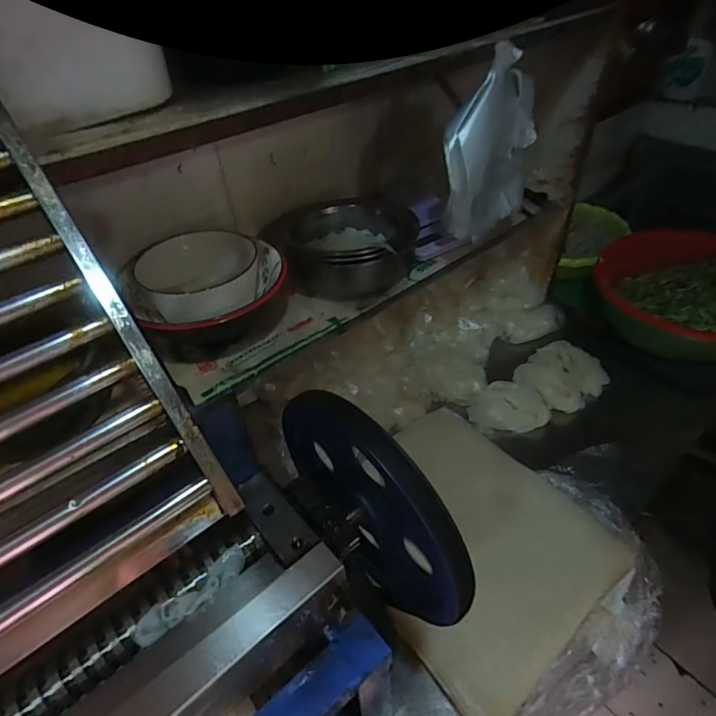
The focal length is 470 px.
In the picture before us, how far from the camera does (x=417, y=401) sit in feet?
2.76

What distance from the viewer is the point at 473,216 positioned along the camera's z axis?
24.23 inches

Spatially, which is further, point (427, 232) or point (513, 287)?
point (513, 287)

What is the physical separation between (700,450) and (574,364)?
1.839 feet

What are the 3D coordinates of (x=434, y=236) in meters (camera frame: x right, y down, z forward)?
(0.127, -0.202, 0.778)

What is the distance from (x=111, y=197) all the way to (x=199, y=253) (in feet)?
0.39

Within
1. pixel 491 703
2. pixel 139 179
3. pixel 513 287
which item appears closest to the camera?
pixel 491 703

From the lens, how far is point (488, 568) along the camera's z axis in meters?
0.62

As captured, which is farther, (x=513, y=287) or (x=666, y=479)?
(x=666, y=479)

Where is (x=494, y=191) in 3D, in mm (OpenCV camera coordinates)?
(193, -236, 663)

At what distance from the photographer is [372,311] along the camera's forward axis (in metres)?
0.67

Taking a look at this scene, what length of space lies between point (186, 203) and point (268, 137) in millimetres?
150

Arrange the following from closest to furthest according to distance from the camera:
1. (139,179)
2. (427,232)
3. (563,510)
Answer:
1. (139,179)
2. (563,510)
3. (427,232)

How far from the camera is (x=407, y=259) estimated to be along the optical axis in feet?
2.30

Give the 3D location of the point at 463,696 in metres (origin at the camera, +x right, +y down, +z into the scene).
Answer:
(0.119, 0.382, 0.529)

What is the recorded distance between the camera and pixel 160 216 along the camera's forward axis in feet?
2.08

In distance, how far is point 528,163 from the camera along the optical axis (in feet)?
2.87

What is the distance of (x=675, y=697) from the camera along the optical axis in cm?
114.3

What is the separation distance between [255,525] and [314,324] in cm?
32.9

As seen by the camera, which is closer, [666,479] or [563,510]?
[563,510]

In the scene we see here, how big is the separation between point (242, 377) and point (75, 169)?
28.8cm

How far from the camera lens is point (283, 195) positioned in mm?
781

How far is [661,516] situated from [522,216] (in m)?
1.07
